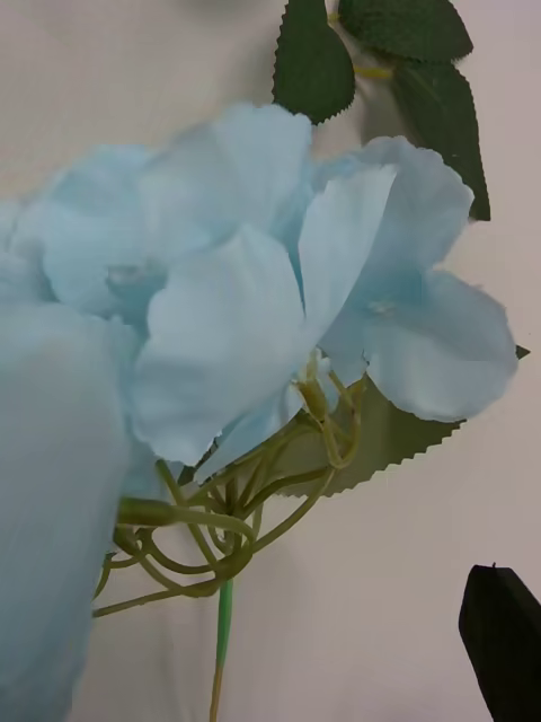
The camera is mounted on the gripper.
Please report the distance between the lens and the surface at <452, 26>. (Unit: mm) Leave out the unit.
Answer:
161
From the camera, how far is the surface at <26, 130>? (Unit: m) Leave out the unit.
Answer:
0.116
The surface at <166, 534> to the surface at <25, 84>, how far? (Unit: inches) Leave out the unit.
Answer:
5.5
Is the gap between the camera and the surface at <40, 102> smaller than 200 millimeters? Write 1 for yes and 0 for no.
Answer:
1
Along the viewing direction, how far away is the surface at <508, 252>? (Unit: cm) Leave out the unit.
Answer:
19.9
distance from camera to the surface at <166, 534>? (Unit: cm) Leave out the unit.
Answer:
15.2
